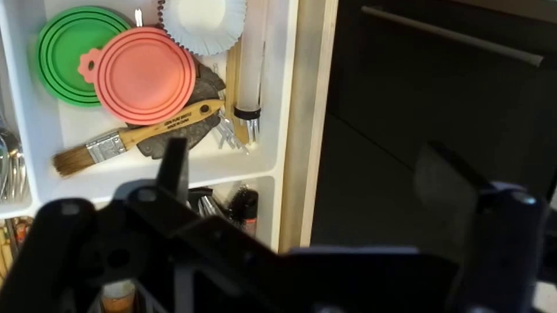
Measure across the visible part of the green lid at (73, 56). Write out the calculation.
Physical span ≈ 8.9 cm
Edge pixels: (58, 97), (94, 6)
Span in the image = sqrt((94 - 58)^2 + (97 - 6)^2) = 98 px
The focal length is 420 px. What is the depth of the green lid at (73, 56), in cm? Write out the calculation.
Distance from the camera = focal length * physical span / span in the image = 420 * 8.9 / 98 = 38.1 cm
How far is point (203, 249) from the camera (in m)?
0.087
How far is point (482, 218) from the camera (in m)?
0.100
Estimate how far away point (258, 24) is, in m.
0.412
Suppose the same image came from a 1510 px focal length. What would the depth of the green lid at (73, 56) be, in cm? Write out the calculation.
Distance from the camera = focal length * physical span / span in the image = 1510 * 8.9 / 98 = 137.1 cm
